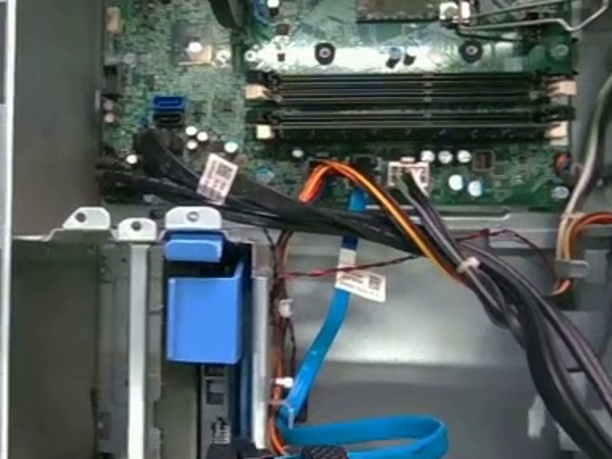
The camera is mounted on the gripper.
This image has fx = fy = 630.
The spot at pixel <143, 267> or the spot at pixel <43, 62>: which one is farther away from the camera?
spot at pixel <43, 62>

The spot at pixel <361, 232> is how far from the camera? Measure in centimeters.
28.1

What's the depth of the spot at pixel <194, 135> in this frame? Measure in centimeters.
33.4

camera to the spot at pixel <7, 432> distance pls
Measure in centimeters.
18.4

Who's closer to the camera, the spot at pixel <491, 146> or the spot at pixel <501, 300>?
spot at pixel <501, 300>

